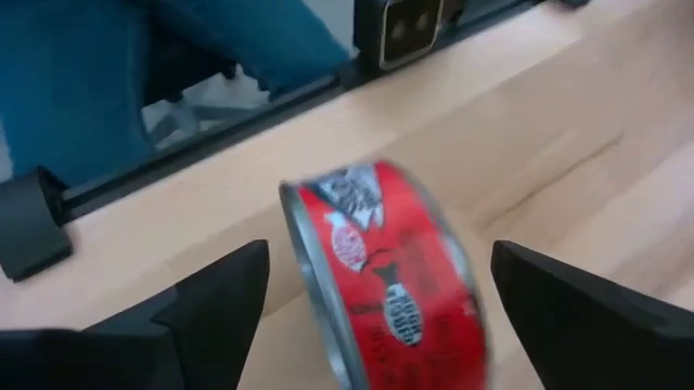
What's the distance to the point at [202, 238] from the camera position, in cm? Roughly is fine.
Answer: 16
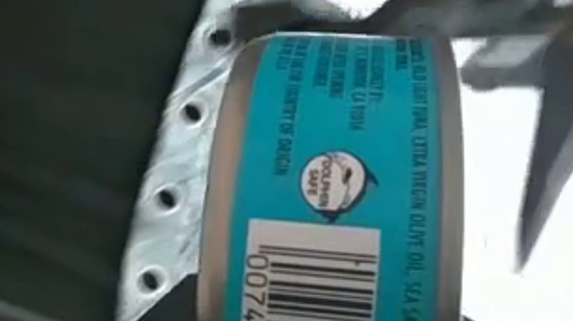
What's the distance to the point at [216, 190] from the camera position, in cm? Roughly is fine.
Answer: 9
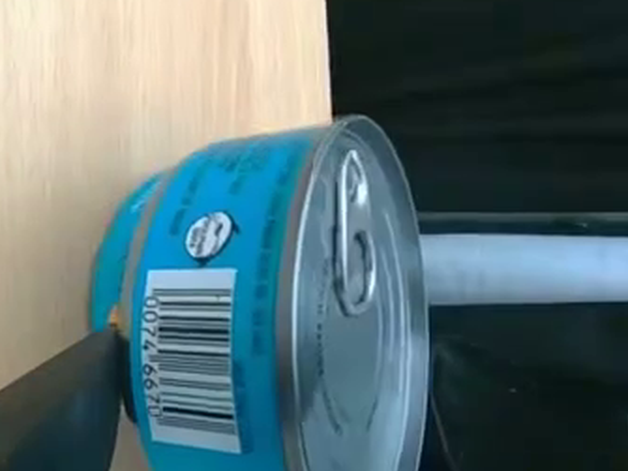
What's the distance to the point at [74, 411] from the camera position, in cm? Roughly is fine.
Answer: 7
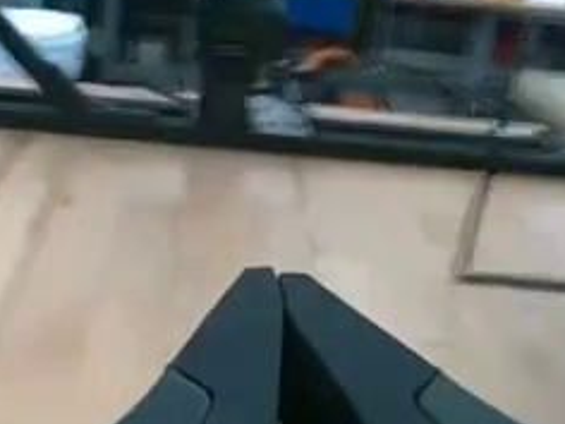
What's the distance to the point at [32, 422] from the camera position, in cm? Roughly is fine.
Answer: 35
